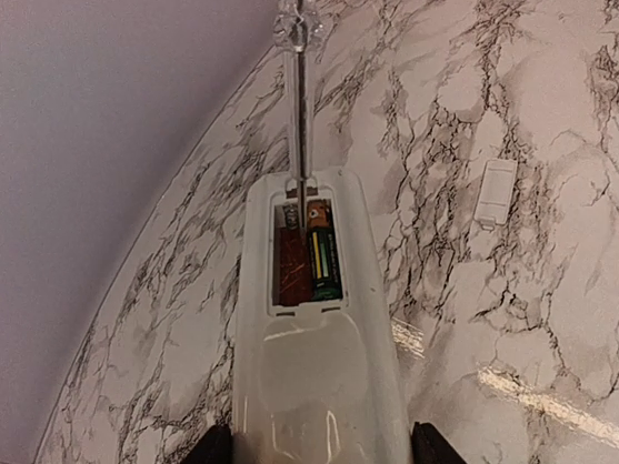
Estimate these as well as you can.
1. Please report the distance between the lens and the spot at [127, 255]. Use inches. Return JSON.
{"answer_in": 19.7}
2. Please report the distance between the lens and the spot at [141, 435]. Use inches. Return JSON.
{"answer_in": 12.7}
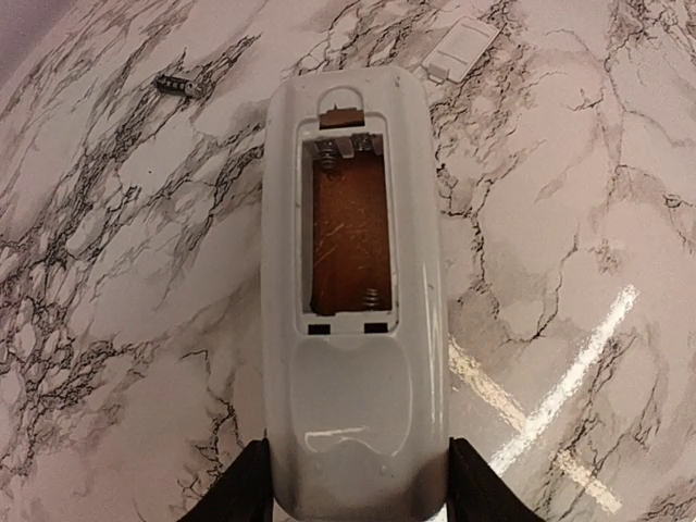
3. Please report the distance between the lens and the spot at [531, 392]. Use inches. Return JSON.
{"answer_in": 5.4}
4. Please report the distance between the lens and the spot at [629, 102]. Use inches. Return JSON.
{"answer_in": 6.2}
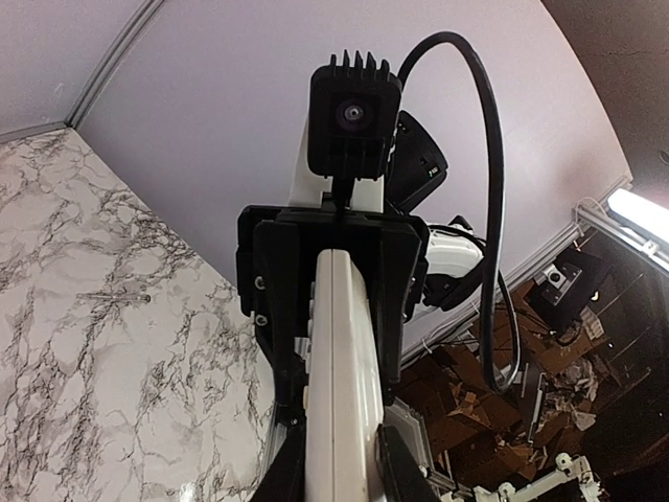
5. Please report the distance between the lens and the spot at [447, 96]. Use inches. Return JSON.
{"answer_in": 25.1}
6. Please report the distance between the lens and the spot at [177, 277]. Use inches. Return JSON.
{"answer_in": 24.7}
